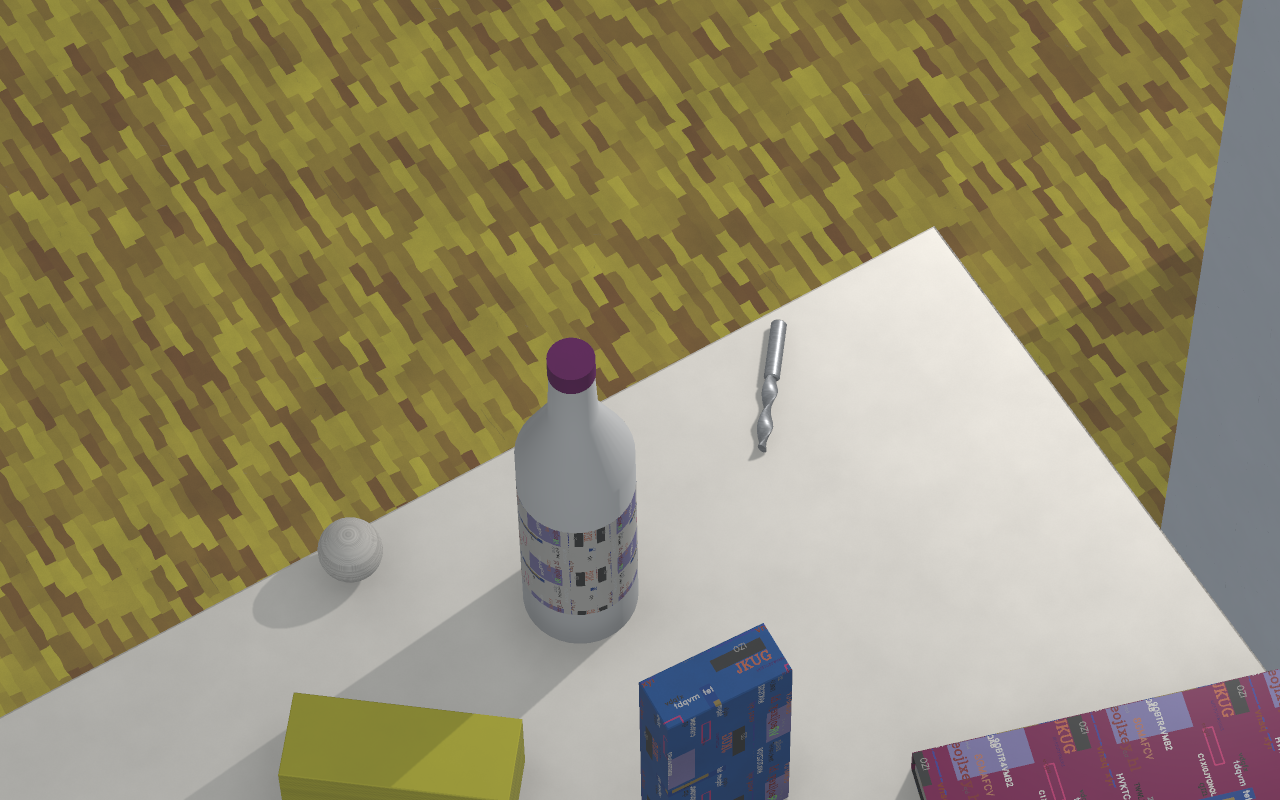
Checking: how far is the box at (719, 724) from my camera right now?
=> 3.27 metres
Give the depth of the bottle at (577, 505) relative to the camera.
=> 3.31 metres
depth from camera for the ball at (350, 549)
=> 3.46 metres
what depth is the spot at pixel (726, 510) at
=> 3.52 metres
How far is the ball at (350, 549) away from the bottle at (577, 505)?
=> 0.22 metres
